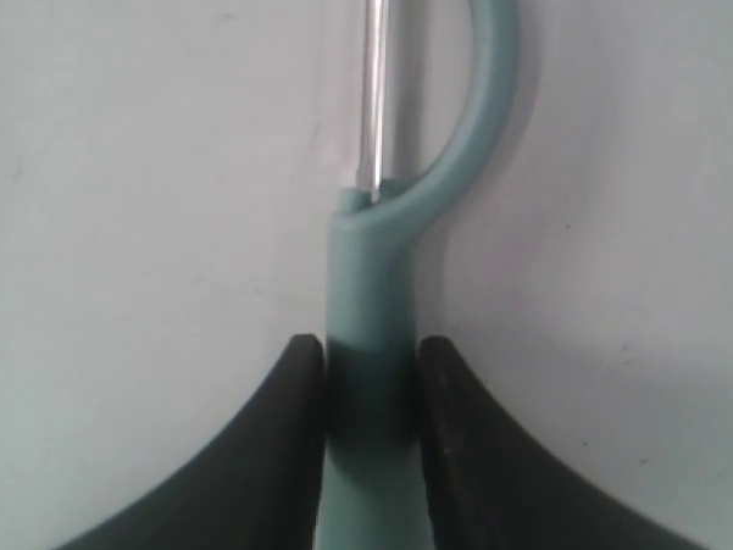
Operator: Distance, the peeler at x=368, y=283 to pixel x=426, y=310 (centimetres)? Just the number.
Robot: 2.0
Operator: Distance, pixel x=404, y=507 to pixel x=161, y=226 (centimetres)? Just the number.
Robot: 7.5
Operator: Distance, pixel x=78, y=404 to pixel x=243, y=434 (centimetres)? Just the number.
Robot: 7.0
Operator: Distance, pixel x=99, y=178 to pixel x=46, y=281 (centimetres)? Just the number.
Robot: 2.6
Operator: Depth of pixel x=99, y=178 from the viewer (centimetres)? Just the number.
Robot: 12.2
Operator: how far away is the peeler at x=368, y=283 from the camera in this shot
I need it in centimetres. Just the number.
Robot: 11.3
